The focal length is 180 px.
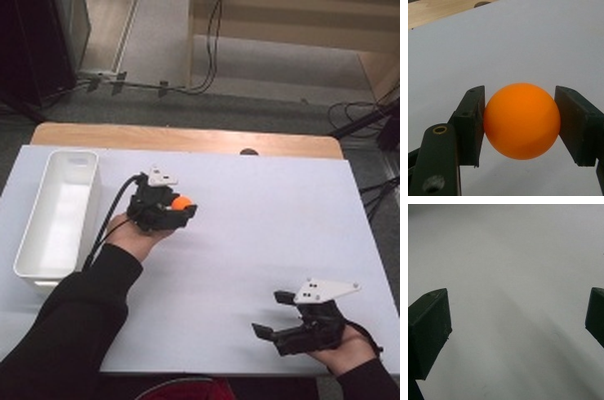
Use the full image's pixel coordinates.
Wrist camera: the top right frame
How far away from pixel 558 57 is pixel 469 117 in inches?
8.83

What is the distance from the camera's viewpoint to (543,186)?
164mm

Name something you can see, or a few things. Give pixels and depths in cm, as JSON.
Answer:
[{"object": "orange ball", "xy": [522, 121], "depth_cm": 8.6}]

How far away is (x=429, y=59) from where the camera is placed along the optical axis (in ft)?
0.77

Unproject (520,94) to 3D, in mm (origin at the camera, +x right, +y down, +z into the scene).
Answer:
(7, -2, 93)

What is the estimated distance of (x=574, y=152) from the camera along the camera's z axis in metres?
0.08

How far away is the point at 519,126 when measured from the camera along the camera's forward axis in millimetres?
86

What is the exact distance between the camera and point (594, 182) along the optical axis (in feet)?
0.57

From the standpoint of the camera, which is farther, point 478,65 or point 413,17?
point 413,17

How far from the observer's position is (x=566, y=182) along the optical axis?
16.9cm

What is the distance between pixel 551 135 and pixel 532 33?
0.772 feet

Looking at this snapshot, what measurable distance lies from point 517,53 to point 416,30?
0.15 meters

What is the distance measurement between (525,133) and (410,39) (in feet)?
0.79

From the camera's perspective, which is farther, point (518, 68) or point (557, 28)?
point (557, 28)

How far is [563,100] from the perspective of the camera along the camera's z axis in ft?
0.31

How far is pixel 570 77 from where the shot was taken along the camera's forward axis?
0.810 feet

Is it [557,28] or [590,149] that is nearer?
[590,149]

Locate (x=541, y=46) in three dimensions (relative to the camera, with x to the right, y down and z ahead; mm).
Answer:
(55, -79, 275)
